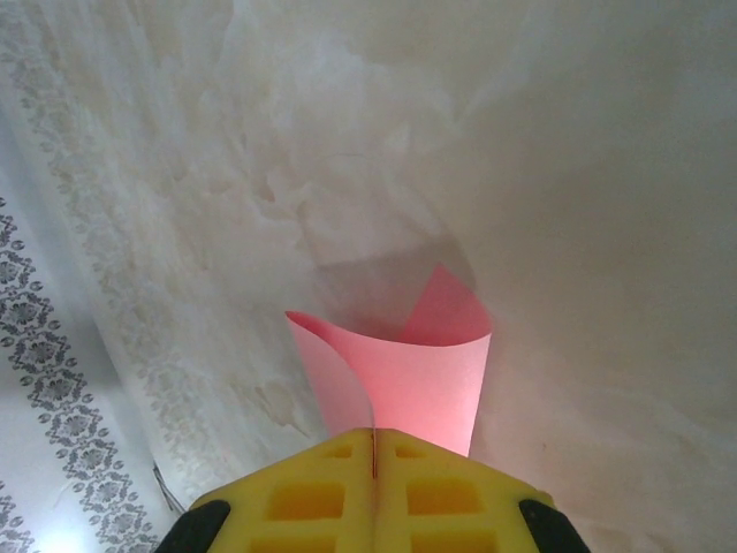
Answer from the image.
**Depth to the worktop at pixel (553, 184), please. Report lengths in cm. Round it. Say it as you would aloud.**
Eight centimetres

**How far away does the surface at (92, 99) sit from the point where this was shot (cm)? Round it. Say it as you would aloud.**
Twenty-six centimetres

**whether the surface at (575, 224) is farther from the viewer than the patterned wall at pixel (46, 380)**
No

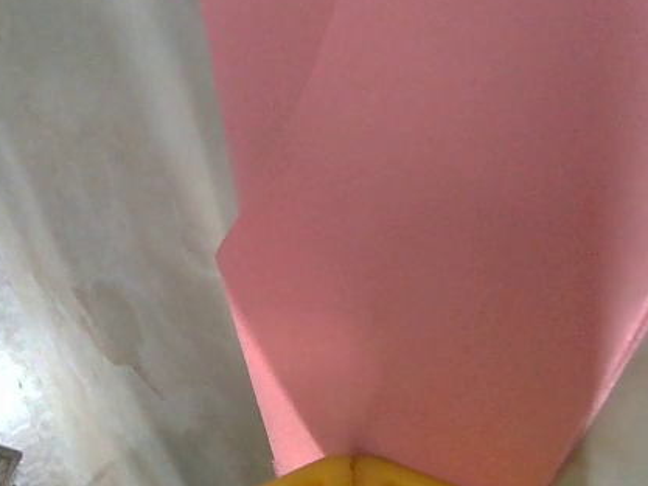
**Depth to the surface at (6, 317), please. Report lengths in cm. Round it. Say it as you would aloud.**
Twenty-six centimetres

**How far away does the folded pink paper at pixel (474, 159) sit from the point where this was shot (cm)? Round it. Say it as you would aloud.**
Six centimetres

**whether the surface at (272, 447) is farther from the viewer than the surface at (55, 190)**
No

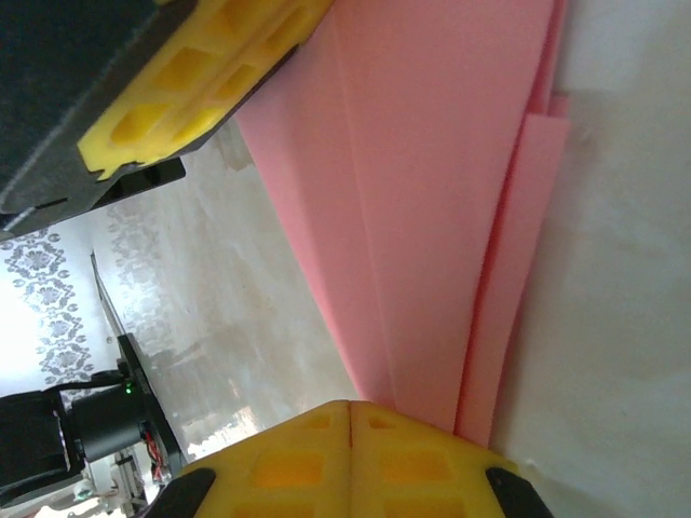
**Depth to the layered paper at pixel (432, 216), please. Report lengths in cm. Round it. Say it as you would aloud.**
Seven centimetres

**How far away does the surface at (392, 114) sit from the point where this was shot (cm)? Round it. Say it as you would aloud.**
Seven centimetres

**whether the surface at (174, 349) is farther from the viewer than the surface at (393, 71)**
Yes

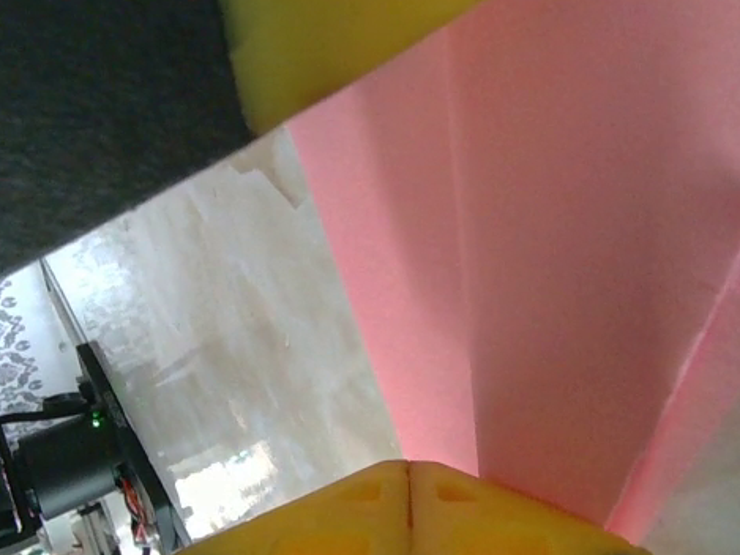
**Depth to the paper at pixel (608, 238), please. Report lengths in cm. Round it. Say it as you would aloud.**
Six centimetres

**How far away does the surface at (19, 49) sit from the point where this was shot (cm)? Round it. Say it as you would aloud.**
Four centimetres

**whether the surface at (138, 273) is farther from the viewer than the surface at (351, 235)**
Yes

